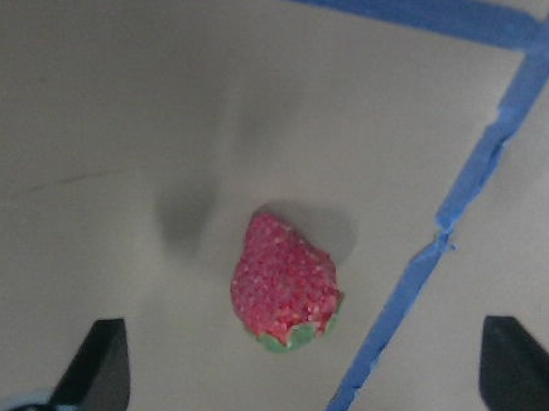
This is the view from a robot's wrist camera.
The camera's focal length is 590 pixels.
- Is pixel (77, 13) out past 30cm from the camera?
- No.
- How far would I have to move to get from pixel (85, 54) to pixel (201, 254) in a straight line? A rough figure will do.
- 7cm.
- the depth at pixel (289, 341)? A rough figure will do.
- 16cm.
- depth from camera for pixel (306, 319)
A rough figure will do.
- 16cm.
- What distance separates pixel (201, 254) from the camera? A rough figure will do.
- 17cm.
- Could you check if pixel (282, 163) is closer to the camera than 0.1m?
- No.
